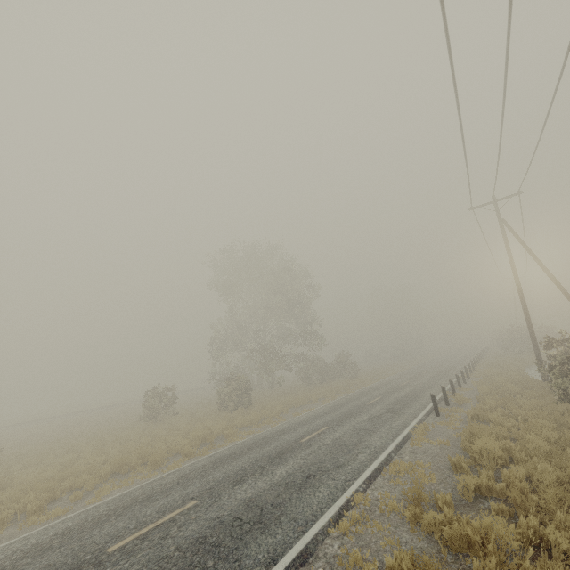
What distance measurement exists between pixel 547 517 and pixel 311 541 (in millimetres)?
4649

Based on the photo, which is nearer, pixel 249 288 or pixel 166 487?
pixel 166 487

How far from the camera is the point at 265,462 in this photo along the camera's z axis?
10016 millimetres

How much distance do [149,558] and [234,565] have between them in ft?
6.06

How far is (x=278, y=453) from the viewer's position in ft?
35.3

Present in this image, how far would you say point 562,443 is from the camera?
28.5 ft

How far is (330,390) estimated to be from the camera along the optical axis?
2592 cm

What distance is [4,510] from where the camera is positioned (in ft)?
31.6

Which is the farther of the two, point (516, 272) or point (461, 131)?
point (516, 272)

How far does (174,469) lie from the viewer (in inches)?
454

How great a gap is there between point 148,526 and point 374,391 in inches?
741

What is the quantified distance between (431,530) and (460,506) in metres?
1.27

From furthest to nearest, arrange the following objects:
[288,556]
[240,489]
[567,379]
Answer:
1. [567,379]
2. [240,489]
3. [288,556]

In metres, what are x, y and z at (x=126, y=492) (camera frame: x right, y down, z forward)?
(-5.33, 6.95, 9.56)

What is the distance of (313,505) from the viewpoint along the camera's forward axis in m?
6.89

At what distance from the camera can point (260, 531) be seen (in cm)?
611

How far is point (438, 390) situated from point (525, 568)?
55.2 ft

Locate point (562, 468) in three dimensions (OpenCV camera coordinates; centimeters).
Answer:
(691, 458, 709)

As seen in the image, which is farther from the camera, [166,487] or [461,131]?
[461,131]

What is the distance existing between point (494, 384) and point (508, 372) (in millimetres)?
6669

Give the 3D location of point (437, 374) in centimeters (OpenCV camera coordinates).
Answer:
(1446, 847, 2698)

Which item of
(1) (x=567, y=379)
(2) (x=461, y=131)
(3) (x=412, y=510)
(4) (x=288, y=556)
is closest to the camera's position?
(4) (x=288, y=556)
